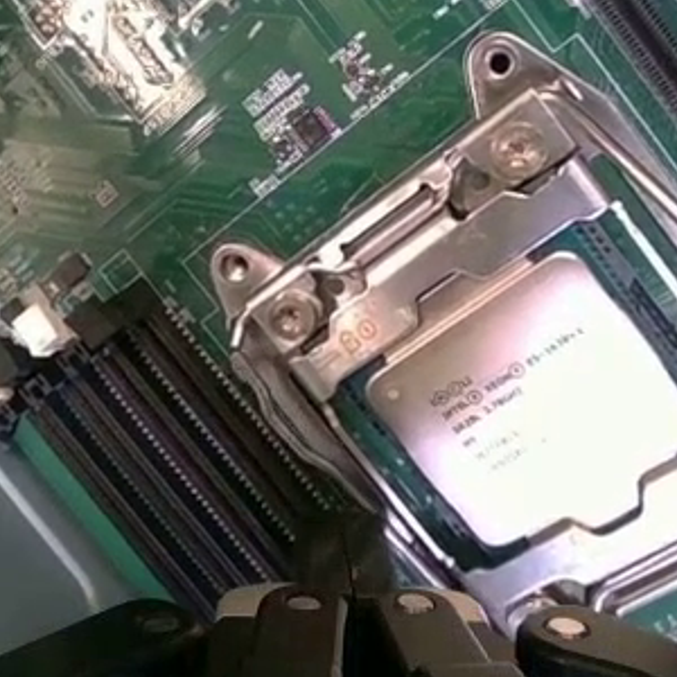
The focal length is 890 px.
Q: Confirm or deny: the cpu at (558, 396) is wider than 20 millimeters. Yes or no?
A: Yes
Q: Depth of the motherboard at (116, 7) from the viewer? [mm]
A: 154 millimeters
